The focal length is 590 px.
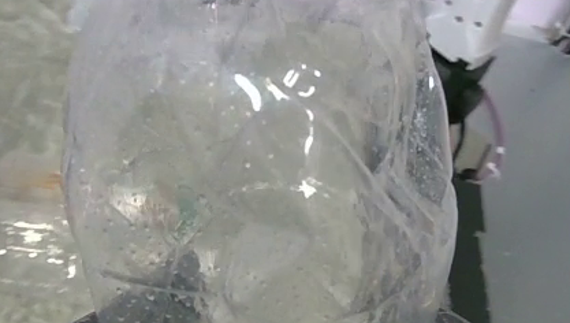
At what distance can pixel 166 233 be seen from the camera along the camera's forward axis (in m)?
0.069

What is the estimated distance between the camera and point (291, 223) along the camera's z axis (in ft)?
0.212

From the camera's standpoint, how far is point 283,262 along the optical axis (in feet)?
0.210

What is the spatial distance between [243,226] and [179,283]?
0.010m

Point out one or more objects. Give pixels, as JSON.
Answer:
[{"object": "held clear bottle", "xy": [264, 214]}]

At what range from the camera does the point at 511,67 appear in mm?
816

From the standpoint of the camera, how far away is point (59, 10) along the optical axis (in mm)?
722

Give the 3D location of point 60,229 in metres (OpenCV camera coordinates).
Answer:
(-0.201, 0.062, 0.538)

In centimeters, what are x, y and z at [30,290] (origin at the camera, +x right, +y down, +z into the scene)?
(-21.2, 10.8, 49.6)

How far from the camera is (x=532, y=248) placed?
0.616m

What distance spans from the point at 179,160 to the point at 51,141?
22.52 inches

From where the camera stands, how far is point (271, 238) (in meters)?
0.065

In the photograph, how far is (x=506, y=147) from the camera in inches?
28.03

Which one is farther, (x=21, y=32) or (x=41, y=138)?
(x=21, y=32)

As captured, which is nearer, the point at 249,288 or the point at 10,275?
the point at 249,288

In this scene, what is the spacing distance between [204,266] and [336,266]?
0.049ft

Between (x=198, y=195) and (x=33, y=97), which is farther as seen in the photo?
(x=33, y=97)

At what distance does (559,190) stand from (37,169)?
57.1 cm
